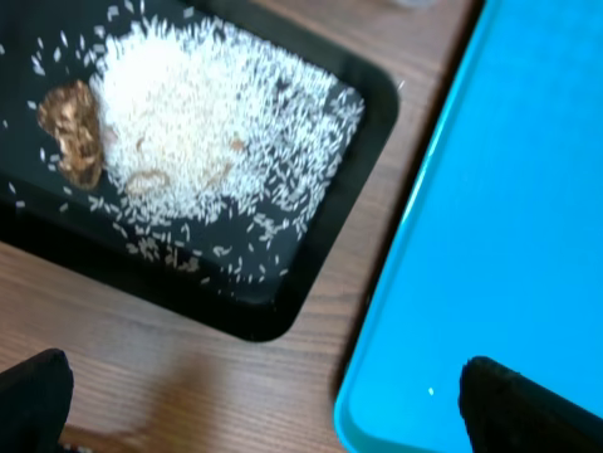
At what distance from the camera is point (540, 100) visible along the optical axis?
287 millimetres

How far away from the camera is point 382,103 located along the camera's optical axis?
0.254m

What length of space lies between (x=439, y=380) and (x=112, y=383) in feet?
0.840

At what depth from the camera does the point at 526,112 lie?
28.8 cm

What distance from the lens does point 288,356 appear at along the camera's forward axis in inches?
12.38

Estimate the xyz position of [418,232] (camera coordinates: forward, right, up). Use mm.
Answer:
(298, 83, -4)

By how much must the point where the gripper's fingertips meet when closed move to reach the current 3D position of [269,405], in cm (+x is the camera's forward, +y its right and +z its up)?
(22.8, -1.7, -10.9)

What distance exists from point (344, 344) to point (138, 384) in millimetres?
163

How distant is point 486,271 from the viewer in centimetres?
31.2

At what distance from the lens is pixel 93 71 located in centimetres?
24.8

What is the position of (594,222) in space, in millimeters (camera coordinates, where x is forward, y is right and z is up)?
(312, 212, 3)

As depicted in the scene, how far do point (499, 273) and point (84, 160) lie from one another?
0.979 feet

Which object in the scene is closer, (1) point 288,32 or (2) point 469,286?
(1) point 288,32

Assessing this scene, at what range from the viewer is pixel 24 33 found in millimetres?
239

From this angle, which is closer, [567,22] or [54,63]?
[54,63]

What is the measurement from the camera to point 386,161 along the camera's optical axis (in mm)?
287

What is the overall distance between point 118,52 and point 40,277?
16.6 cm

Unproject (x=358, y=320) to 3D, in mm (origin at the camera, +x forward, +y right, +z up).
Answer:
(313, 43, -71)

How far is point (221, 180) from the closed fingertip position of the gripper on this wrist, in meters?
0.195

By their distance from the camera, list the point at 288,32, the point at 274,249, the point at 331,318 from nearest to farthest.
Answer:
1. the point at 288,32
2. the point at 274,249
3. the point at 331,318

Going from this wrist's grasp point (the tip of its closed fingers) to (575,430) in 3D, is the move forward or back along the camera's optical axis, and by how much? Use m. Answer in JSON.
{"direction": "back", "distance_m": 0.029}

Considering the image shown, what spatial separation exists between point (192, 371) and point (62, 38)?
24.8cm

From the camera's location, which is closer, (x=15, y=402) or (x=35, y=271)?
(x=15, y=402)

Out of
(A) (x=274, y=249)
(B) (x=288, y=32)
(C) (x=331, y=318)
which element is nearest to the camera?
(B) (x=288, y=32)

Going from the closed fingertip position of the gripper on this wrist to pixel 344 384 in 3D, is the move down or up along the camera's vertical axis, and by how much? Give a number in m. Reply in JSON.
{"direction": "down", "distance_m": 0.085}

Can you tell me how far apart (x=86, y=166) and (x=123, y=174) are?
2.8 centimetres

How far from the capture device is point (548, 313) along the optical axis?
32.6cm
